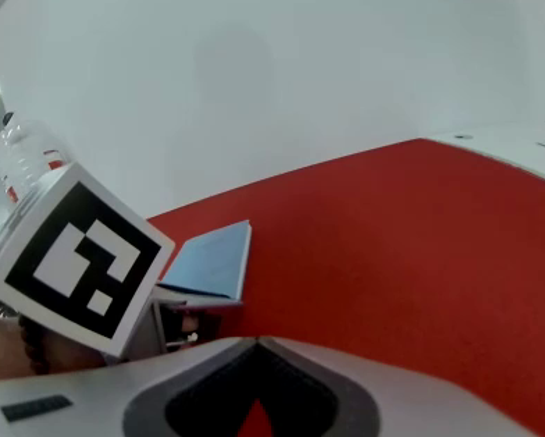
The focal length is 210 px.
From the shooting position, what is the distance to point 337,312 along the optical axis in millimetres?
192

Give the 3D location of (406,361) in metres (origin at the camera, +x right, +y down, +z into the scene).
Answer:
(0.107, 0.108, 0.130)

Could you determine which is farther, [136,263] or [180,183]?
[180,183]

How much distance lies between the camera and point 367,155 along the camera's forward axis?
0.607 m

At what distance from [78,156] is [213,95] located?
593 millimetres

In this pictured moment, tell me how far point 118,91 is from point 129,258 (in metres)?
0.780

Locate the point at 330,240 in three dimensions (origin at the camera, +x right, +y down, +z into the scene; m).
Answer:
(0.083, 0.030, 0.299)

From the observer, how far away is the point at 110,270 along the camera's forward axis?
0.078 m

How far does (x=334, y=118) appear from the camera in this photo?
623 millimetres

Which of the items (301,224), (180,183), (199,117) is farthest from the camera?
(180,183)

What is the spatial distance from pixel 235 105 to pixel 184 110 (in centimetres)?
16.4

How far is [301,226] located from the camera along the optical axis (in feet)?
1.171

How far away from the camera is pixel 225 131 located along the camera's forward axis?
24.85 inches

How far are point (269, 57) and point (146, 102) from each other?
1.334ft

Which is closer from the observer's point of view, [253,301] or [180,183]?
[253,301]

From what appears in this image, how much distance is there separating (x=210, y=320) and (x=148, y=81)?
0.741m

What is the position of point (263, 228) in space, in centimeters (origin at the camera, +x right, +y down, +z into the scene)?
(-1.7, 1.9, 38.9)

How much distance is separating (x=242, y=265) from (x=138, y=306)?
8.38 inches

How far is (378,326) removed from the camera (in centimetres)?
16.5

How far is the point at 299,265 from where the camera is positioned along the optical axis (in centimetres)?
27.1

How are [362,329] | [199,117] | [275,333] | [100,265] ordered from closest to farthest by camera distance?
1. [100,265]
2. [362,329]
3. [275,333]
4. [199,117]

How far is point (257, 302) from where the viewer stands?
9.13 inches

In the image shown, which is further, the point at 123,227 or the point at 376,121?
the point at 376,121
